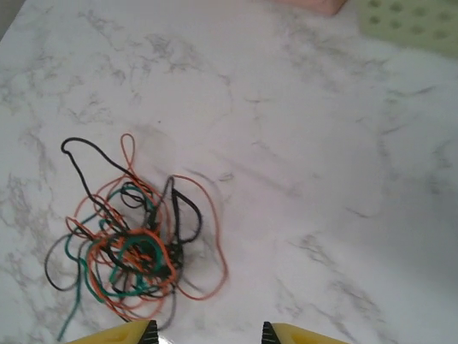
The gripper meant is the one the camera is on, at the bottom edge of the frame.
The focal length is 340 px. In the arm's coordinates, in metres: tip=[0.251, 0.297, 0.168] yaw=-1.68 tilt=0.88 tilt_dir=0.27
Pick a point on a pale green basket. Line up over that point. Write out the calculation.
Pale green basket: at (443, 26)
Where the gripper would land: (304, 331)
Gap right in the image ~ 0.107 m
Gap up in the image ~ 0.179 m
Image right, in the arm's axes = (cos(yaw), sin(yaw)) = (cos(-1.68), sin(-1.68)) = (-0.109, -0.994)
Image up, in the arm's axes = (-sin(yaw), cos(yaw)) = (0.994, -0.109)
Move = gap right * image right + gap up * image up = 0.107 * (-0.109, -0.994) + 0.179 * (0.994, -0.109) = (0.166, -0.126) m
Goal = tip + move = (0.251, 0.297) + (0.166, -0.126) = (0.417, 0.171) m
Length of the move = sqrt(0.166**2 + (-0.126)**2) = 0.208 m
Lined up to begin with (within 0.02 m)? 0.208 >= 0.02, so no
